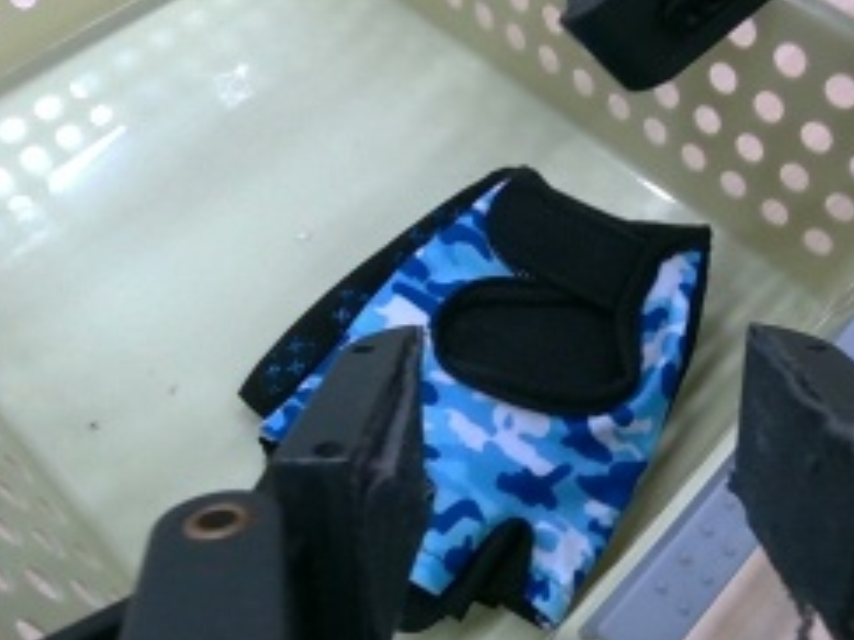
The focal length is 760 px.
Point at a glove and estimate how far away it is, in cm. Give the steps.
Position in the image: (547, 288)
Edge pixels: (407, 235), (620, 513)
Size in the image = √((620 − 407)² + (513 − 235)²) = 350 px
Real size ≈ 9.7 cm
Distance from the camera = focal length × real size / size in the image = 760 × 9.7 / 350 = 21.1 cm
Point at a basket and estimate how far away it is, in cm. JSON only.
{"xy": [131, 110], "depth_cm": 26.5}
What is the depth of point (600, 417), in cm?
18.7
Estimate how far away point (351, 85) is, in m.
0.27
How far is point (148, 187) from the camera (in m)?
0.25
